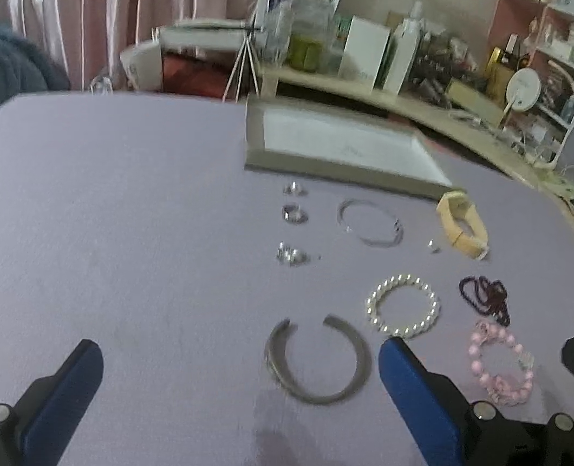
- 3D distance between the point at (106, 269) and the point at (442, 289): 29 centimetres
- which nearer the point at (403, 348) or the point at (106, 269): the point at (403, 348)
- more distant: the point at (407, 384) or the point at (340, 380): the point at (340, 380)
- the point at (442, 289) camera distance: 29 centimetres
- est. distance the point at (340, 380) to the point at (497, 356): 16 centimetres
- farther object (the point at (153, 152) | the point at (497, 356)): the point at (153, 152)
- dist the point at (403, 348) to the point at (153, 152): 34 centimetres
